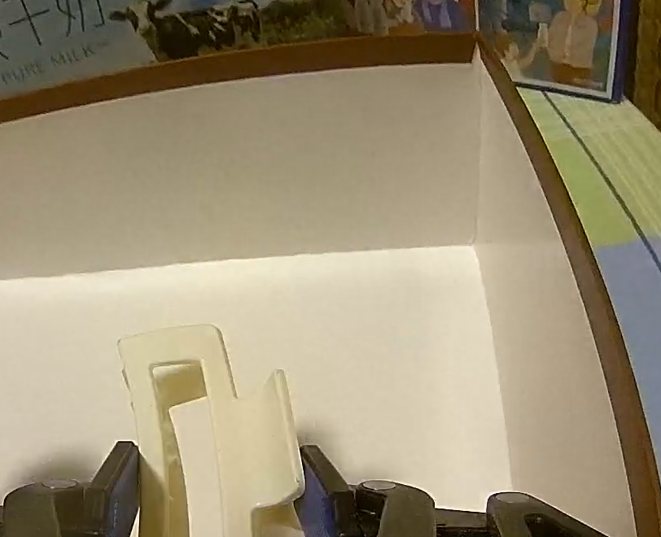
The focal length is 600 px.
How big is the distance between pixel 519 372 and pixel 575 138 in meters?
0.216

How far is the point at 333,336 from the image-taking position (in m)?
0.279

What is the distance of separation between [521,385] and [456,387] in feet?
0.137

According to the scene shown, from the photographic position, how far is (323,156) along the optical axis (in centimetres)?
27.1

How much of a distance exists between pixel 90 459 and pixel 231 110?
16.5cm

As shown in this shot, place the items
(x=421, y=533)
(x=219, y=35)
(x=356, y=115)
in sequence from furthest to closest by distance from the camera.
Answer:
(x=219, y=35) → (x=356, y=115) → (x=421, y=533)

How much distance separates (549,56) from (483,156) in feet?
0.619

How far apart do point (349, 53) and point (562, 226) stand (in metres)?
0.121

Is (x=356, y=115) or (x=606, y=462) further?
(x=356, y=115)

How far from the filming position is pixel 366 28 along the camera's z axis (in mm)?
433

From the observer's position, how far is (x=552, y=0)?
1.188ft

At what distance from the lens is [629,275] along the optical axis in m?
0.286

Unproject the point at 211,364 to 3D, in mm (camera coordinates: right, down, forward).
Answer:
(-30, 25, 152)

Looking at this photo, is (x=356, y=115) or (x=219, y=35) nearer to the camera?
(x=356, y=115)

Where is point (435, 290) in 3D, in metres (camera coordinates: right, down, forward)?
(0.051, 0.010, 0.291)

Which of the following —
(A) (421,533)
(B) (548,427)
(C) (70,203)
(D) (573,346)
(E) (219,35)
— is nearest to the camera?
(A) (421,533)

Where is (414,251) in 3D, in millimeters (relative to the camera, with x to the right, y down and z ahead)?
(43, -9, 309)

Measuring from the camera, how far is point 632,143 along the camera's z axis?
14.29 inches

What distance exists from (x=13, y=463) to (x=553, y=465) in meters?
0.227

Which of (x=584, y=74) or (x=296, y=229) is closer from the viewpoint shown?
(x=296, y=229)

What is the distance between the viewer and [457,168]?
10.77 inches

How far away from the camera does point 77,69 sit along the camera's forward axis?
1.140 feet

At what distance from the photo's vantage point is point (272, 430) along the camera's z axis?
0.137 m
